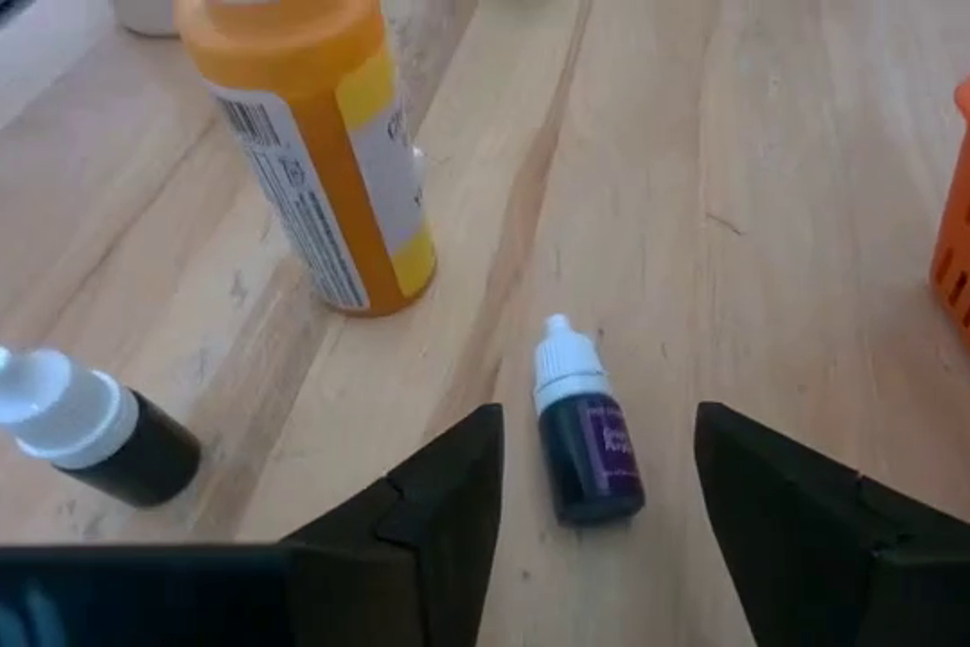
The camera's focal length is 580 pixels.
Prompt: Width of the small dark bottle please. [cm]
Response: 1.8 cm

